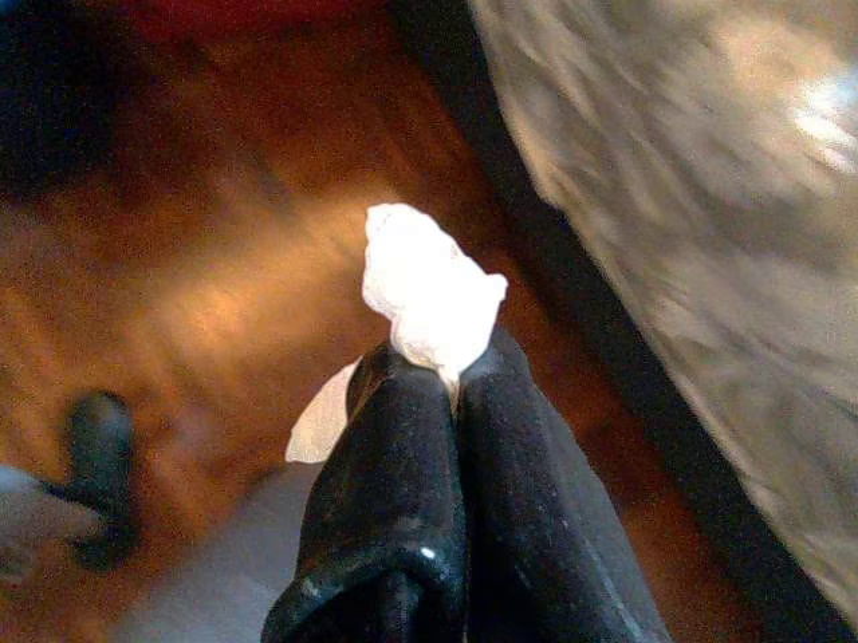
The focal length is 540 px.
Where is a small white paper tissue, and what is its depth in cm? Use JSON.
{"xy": [439, 300], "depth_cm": 8.2}
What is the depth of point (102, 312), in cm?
62.0
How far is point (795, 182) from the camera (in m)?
0.271
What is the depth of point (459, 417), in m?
0.074
